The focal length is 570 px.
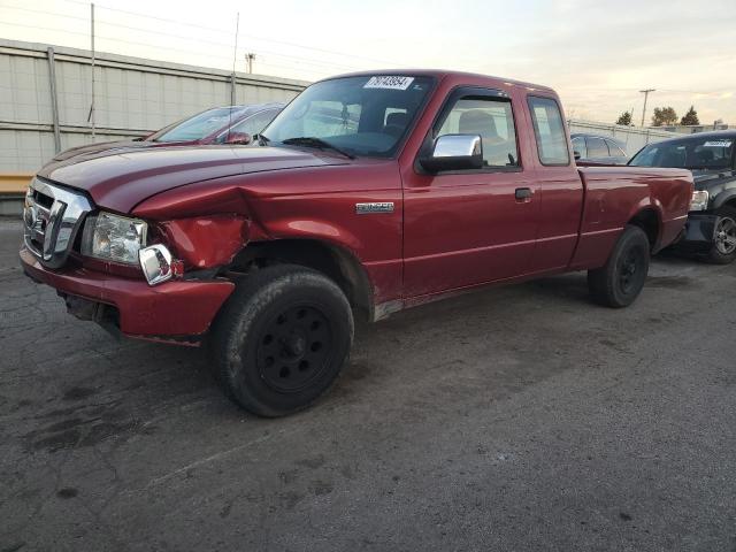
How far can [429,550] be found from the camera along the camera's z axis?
6.95 feet

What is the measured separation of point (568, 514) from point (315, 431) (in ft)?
4.09

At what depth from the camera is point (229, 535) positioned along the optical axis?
2160 millimetres

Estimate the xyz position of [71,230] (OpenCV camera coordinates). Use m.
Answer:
(-1.39, -0.21, 2.68)

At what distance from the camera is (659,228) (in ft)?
18.4

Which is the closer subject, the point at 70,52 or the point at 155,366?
the point at 155,366

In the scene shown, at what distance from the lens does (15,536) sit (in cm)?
210

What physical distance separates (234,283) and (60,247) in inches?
32.7

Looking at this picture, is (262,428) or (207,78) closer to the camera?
(262,428)

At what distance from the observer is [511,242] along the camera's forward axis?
13.3ft

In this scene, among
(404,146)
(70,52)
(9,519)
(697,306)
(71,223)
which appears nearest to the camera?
(9,519)

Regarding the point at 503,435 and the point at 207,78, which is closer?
the point at 503,435

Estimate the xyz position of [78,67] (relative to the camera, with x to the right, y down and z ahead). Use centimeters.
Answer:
(-545, -393, 1077)

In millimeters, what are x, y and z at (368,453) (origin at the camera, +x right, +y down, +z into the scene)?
(3, 850, 2734)

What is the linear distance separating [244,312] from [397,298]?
1.10 meters

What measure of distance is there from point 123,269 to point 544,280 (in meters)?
4.89

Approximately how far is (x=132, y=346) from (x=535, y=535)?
2846 mm

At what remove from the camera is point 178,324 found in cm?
260

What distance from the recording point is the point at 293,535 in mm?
2170

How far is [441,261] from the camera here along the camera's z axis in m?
3.62

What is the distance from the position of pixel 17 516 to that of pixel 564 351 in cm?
343

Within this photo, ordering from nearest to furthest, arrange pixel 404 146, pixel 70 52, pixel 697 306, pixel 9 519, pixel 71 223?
1. pixel 9 519
2. pixel 71 223
3. pixel 404 146
4. pixel 697 306
5. pixel 70 52

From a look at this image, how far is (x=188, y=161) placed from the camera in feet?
9.62
